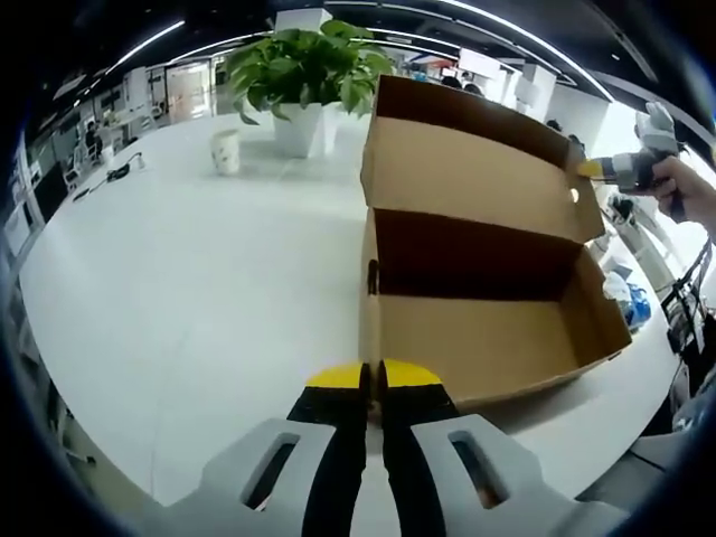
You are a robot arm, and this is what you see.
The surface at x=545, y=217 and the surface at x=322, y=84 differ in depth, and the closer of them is the surface at x=545, y=217.
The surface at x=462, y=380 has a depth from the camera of 17.9 cm.
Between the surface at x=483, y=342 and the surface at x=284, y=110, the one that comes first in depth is the surface at x=483, y=342.
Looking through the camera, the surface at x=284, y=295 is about 23.3 cm away.
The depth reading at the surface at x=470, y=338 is 21.0 cm.
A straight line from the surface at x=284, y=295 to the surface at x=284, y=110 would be 35.7 cm long.
